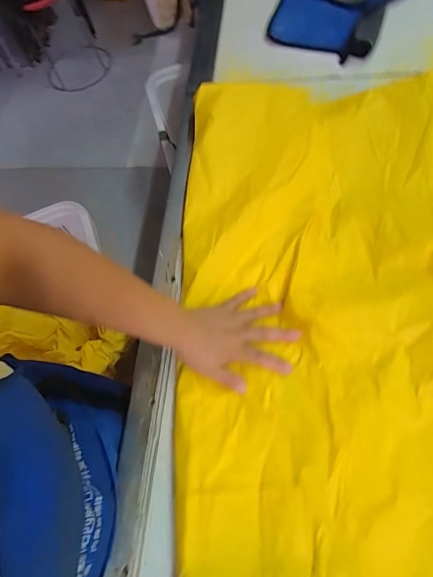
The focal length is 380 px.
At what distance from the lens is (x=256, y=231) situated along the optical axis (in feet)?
1.842

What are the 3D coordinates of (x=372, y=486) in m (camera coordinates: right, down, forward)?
(0.172, 0.218, 0.411)

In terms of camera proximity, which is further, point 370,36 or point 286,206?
point 370,36

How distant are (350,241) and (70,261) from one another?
0.378 metres

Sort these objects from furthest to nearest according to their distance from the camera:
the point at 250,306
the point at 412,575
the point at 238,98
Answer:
the point at 238,98 → the point at 250,306 → the point at 412,575

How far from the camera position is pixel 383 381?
0.458 m

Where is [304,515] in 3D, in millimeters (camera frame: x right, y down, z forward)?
(93, 240, 395)

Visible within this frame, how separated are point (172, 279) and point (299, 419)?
27.3 cm

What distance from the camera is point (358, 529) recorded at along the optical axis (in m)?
0.393

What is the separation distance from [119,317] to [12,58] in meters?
2.468

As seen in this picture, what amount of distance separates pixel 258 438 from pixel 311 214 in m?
0.325

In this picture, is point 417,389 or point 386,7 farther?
point 386,7

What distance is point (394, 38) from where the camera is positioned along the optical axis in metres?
0.741

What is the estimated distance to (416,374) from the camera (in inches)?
17.69

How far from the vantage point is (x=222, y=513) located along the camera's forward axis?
0.408 m

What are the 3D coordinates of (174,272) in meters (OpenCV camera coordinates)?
(-0.064, -0.024, 0.579)

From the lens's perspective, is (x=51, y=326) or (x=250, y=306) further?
(x=51, y=326)

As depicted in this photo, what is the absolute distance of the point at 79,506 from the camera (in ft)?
0.885

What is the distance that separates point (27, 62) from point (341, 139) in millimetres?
2327

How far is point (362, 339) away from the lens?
0.479 meters

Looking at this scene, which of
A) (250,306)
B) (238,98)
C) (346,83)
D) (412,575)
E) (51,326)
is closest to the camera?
(412,575)

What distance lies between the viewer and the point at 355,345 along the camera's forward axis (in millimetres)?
480

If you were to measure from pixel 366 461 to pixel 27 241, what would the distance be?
0.419m
